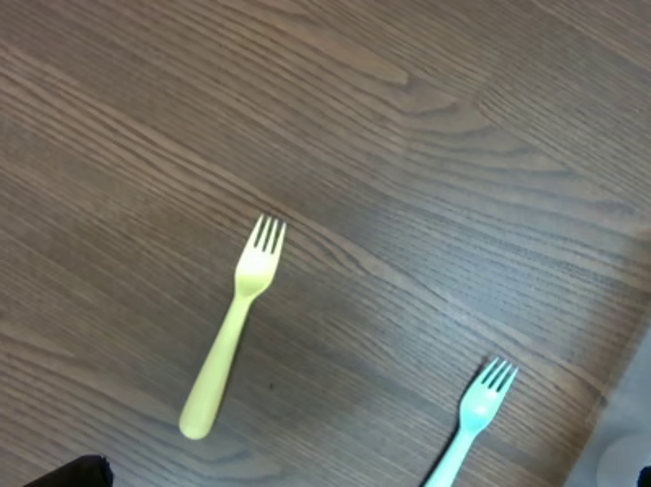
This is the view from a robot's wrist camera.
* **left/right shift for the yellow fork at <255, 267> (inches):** left: 3.2
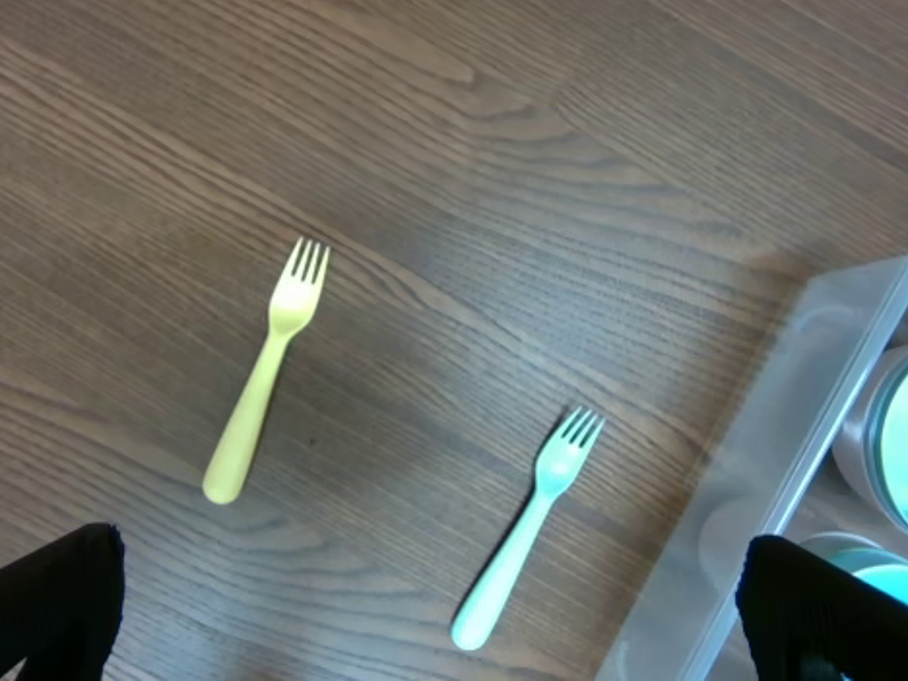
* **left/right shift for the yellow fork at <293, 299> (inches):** left: 3.2
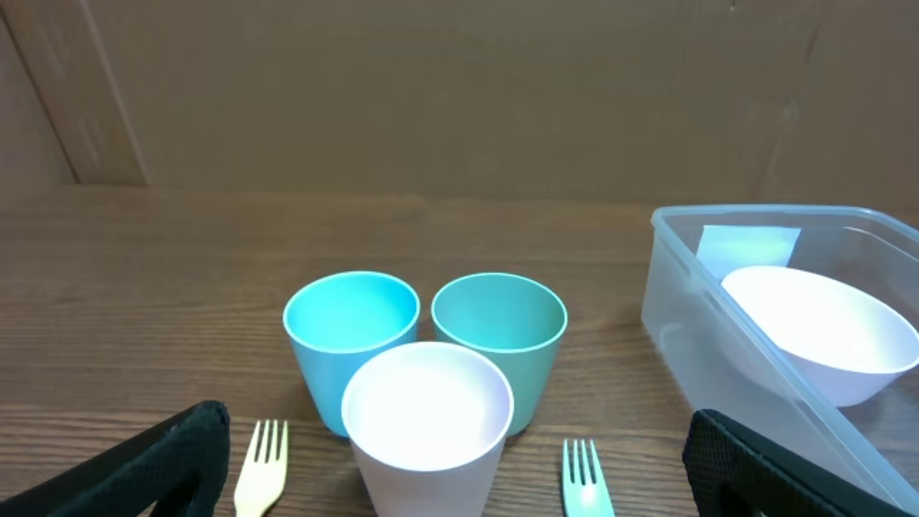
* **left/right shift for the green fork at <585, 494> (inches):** right: 2.7
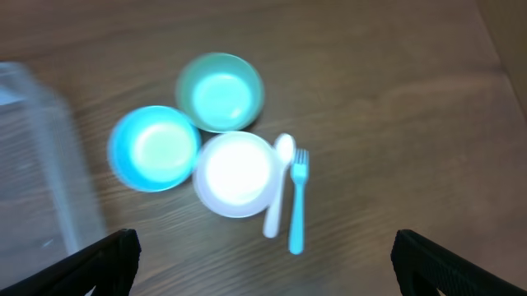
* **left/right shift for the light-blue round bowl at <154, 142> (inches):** left: 6.7
